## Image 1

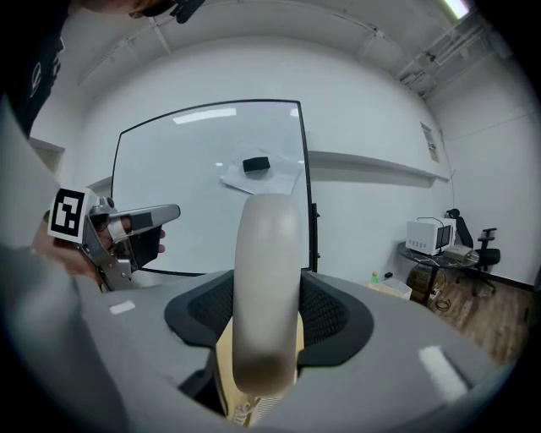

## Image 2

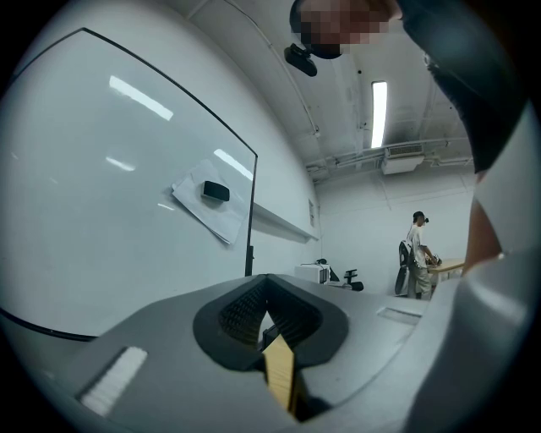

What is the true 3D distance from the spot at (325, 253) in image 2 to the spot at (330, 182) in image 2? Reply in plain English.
The distance of the spot at (325, 253) in image 2 from the spot at (330, 182) in image 2 is about 78.1 inches.
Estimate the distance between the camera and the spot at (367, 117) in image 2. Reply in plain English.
Relative to the camera, the spot at (367, 117) in image 2 sits at a depth of 69.1 inches.
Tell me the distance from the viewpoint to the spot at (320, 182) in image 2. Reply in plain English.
The camera is separated from the spot at (320, 182) in image 2 by 140.4 inches.
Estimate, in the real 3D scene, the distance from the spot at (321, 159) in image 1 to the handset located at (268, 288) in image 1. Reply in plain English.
The spot at (321, 159) in image 1 and the handset located at (268, 288) in image 1 are 38.2 inches apart.
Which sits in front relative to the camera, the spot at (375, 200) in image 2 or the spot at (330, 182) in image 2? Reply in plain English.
Weighing the spot at (375, 200) in image 2 against the spot at (330, 182) in image 2 for camera distance, the nearer is the spot at (375, 200) in image 2.
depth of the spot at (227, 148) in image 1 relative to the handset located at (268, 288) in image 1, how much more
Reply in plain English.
How much farther the spot at (227, 148) in image 1 is than the handset located at (268, 288) in image 1 from the camera: 18.3 inches.
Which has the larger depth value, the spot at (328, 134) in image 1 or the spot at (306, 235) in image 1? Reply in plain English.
Comparing the spot at (328, 134) in image 1 with the spot at (306, 235) in image 1, the object at greater depth is the spot at (328, 134) in image 1.
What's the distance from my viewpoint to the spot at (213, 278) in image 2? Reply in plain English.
In camera coordinates, the spot at (213, 278) in image 2 has a depth of 16.3 inches.
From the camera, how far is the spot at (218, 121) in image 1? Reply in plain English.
In camera coordinates, the spot at (218, 121) in image 1 has a depth of 21.4 inches.
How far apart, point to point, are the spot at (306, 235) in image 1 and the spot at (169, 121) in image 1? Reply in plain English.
A string stretched from the spot at (306, 235) in image 1 to the spot at (169, 121) in image 1 would measure 38.5 inches.
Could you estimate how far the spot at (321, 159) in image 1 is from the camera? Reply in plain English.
The spot at (321, 159) in image 1 appears at a camera distance of 34.0 inches.
